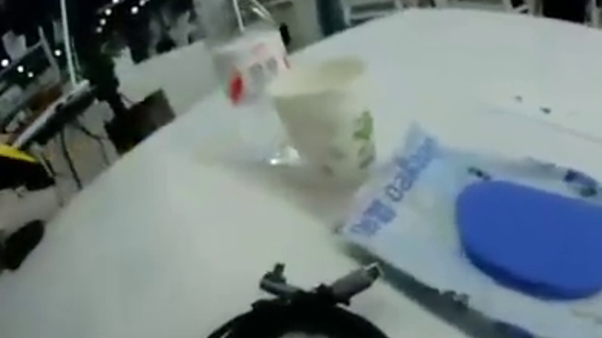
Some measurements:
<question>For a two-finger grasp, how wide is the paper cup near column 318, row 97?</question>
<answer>Approx. 55 mm.</answer>
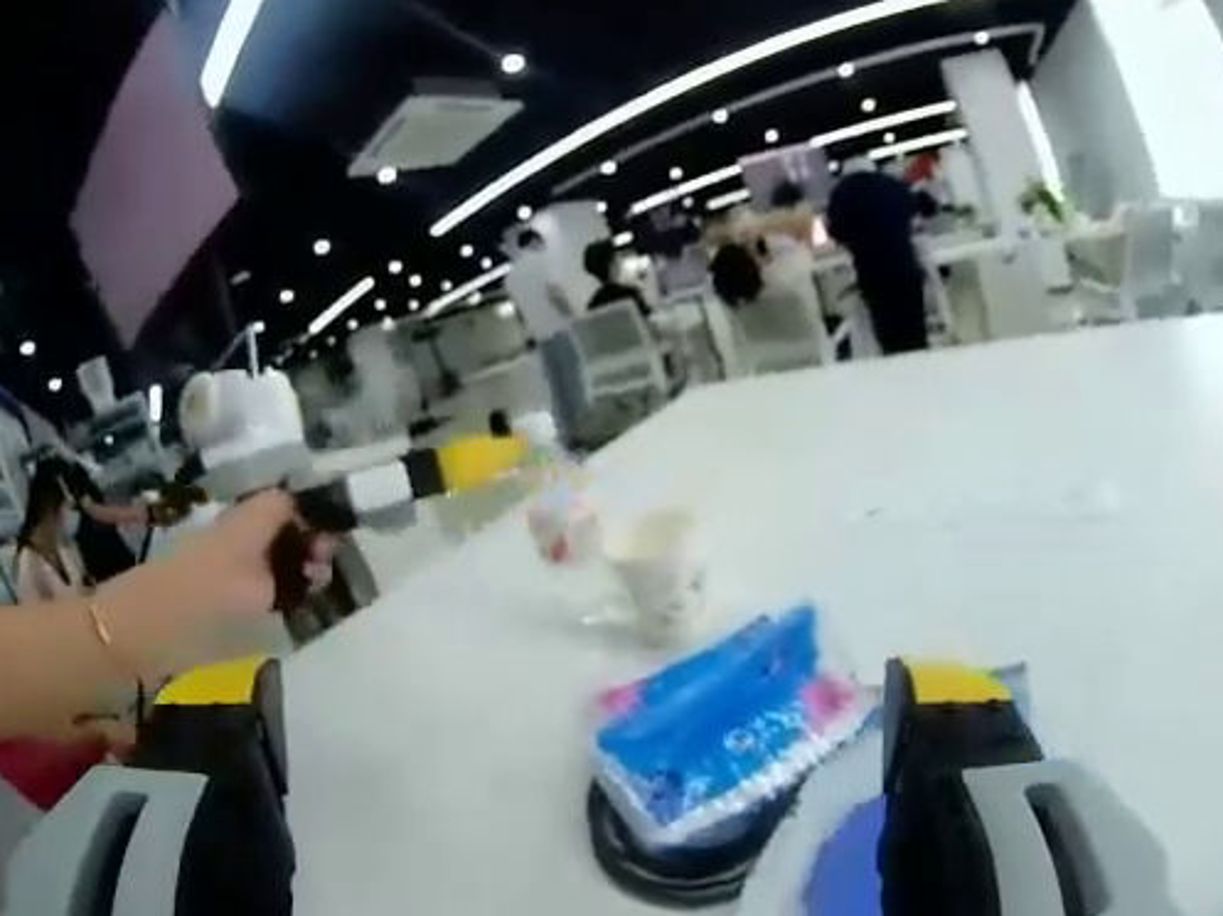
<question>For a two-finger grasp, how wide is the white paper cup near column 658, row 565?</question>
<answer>Approx. 53 mm.</answer>
